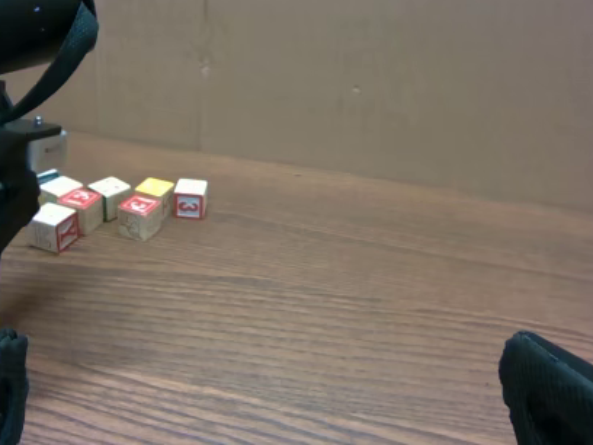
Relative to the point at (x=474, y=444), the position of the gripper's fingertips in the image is higher.
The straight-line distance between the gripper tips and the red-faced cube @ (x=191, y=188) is 39 cm.
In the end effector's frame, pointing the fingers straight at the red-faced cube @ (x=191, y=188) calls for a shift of 9 cm to the left and 13 cm down.
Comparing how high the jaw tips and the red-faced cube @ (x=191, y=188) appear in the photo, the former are lower.
